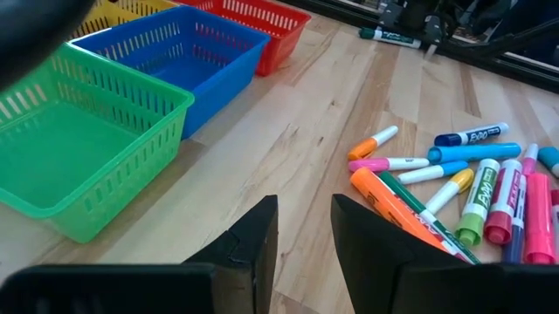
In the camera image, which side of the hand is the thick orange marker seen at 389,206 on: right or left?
right
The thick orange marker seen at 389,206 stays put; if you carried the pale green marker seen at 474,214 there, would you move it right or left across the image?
left
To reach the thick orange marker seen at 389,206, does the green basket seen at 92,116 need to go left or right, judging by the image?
right
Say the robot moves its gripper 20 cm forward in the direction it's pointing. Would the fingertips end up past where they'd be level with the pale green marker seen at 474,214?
Yes
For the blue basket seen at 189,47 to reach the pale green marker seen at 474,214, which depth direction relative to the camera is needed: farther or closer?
closer
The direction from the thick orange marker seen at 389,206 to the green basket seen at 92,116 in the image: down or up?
up
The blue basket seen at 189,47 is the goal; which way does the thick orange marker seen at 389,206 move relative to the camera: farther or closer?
farther
